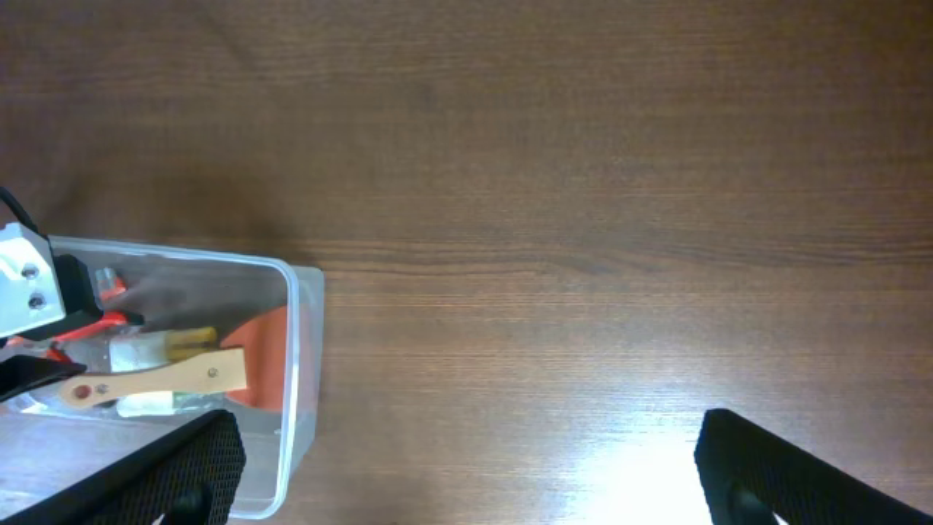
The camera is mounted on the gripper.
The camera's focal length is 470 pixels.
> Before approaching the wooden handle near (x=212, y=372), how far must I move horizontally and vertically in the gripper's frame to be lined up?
Left 0.210 m, down 0.176 m.
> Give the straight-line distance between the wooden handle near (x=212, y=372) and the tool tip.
About 0.367 m.
